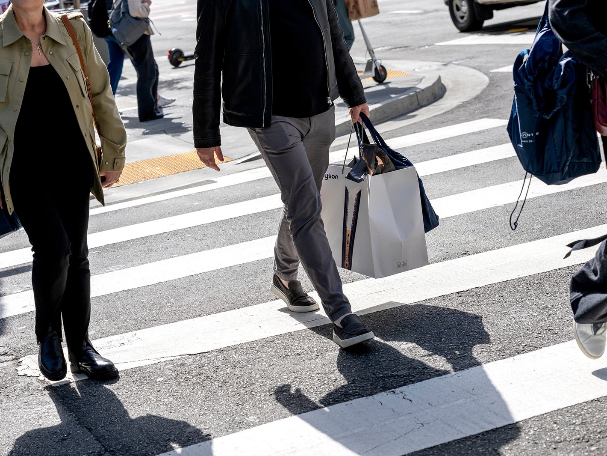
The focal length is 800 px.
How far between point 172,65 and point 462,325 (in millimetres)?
12577

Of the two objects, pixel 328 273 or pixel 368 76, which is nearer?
pixel 328 273

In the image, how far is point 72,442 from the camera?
317cm

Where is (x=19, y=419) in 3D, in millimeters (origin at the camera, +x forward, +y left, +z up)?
(3422, 1203, -811)

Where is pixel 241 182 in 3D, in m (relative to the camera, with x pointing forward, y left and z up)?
(7.40, 0.57, 0.42)

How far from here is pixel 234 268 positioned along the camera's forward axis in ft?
17.0

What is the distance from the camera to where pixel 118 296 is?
192 inches

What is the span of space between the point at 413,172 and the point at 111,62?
25.3 ft

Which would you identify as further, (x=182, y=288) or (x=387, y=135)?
(x=387, y=135)

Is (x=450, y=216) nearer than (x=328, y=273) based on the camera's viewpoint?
No

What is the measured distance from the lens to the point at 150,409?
11.1 feet

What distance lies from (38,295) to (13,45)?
1.07 m

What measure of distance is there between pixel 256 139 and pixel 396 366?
125cm

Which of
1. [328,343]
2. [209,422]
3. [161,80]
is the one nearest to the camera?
[209,422]

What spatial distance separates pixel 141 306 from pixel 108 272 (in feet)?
2.60

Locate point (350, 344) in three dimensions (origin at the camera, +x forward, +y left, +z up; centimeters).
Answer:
(370, -22, -53)

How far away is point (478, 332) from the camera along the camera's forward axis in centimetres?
378

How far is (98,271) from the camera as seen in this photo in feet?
17.8

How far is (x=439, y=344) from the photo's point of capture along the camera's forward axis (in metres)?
3.71

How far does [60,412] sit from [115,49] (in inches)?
313

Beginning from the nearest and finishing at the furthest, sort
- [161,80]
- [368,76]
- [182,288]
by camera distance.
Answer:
[182,288]
[368,76]
[161,80]

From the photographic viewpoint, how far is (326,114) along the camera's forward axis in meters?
3.91

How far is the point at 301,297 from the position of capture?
433 centimetres
